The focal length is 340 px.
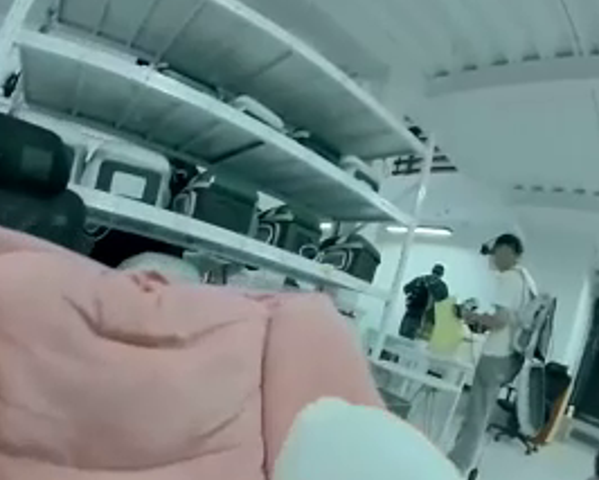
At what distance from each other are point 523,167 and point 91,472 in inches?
176.82

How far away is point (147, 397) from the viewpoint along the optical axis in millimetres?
305

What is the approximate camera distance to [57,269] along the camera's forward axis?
30.1 cm

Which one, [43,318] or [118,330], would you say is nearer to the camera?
[43,318]

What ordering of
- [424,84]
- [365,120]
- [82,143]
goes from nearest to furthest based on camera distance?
[82,143] → [365,120] → [424,84]

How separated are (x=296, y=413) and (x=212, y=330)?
16.3cm

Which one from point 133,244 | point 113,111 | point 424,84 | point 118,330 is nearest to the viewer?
point 118,330

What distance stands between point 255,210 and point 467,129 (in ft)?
9.452

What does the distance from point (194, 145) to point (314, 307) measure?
1.341 meters

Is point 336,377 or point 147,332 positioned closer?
point 147,332

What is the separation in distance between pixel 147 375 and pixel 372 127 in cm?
188.2

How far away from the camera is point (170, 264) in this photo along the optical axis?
1282 mm

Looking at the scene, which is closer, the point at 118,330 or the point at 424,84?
the point at 118,330

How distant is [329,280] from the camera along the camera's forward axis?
164.6cm

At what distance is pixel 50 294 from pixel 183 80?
1304 millimetres

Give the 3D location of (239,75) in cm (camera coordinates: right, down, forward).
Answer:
(-27.5, -84.5, 174.3)

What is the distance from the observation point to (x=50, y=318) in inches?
10.52

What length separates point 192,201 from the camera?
1351mm

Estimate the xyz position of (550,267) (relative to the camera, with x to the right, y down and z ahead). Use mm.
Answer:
(3642, 173, 4605)

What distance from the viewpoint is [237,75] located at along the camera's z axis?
5.728 feet

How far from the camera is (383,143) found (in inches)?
81.84

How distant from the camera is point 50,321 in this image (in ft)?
0.874

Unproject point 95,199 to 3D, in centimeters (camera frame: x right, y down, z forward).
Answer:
(-61.5, -15.7, 96.7)
